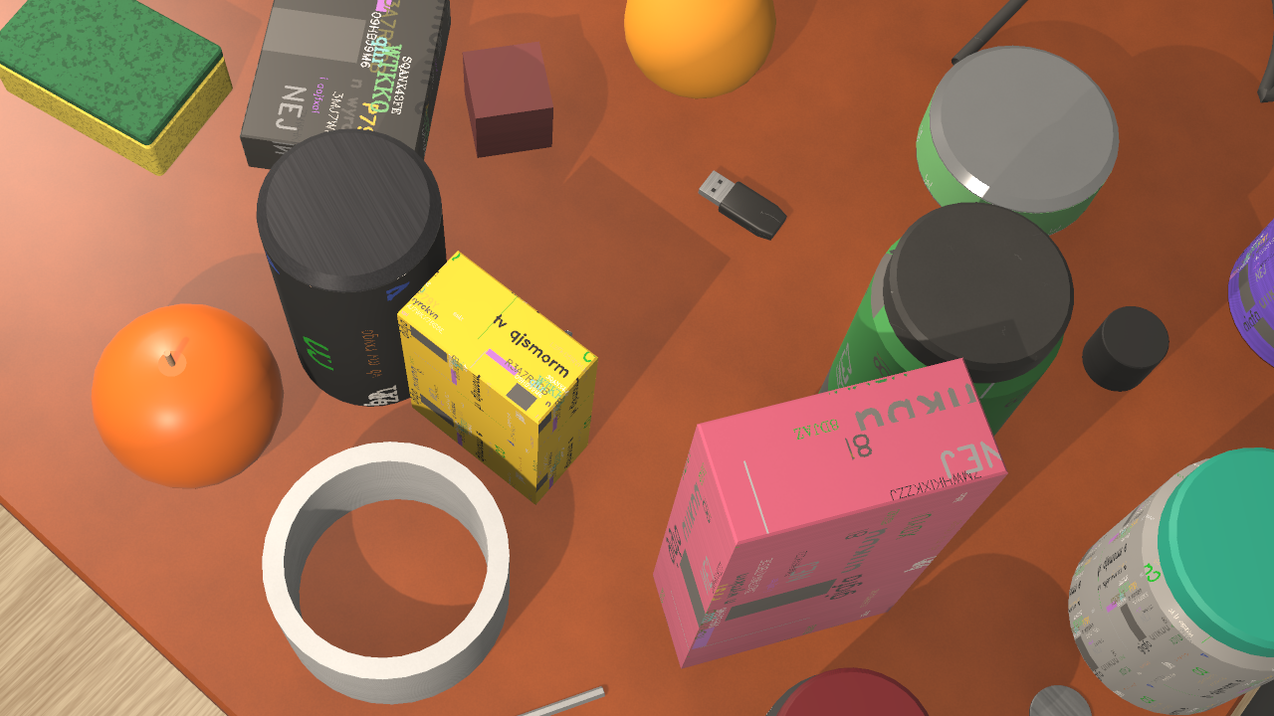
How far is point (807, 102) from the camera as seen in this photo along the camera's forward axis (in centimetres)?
75.7

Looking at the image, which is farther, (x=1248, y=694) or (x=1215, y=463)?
(x=1248, y=694)

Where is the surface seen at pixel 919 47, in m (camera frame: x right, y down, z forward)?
(0.133, -0.147, 0.773)

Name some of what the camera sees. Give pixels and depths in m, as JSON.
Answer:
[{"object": "cylinder", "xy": [1125, 348], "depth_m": 0.689}, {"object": "plug", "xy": [743, 206], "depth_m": 0.725}]

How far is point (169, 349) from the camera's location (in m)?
0.617

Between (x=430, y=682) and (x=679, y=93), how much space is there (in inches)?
11.14

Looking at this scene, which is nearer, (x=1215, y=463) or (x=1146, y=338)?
(x=1215, y=463)

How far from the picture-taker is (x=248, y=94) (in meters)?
0.739

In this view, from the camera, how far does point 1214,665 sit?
0.581m

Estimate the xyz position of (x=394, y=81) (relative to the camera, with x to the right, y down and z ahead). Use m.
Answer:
(-0.106, -0.121, 0.715)

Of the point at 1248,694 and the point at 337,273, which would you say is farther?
the point at 1248,694

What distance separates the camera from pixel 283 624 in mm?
600

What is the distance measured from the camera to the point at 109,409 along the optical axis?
0.618m

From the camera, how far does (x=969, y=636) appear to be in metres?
0.665

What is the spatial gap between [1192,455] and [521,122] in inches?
12.75

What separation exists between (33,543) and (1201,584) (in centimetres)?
125.5

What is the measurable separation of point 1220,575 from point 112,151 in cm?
49.0

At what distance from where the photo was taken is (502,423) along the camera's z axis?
614 mm
